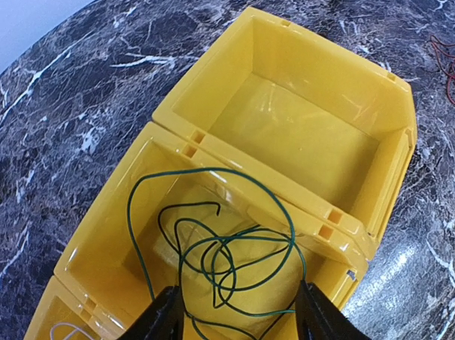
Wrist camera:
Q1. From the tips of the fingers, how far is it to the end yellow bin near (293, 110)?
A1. The fingertips are 7 inches from the end yellow bin near (293, 110).

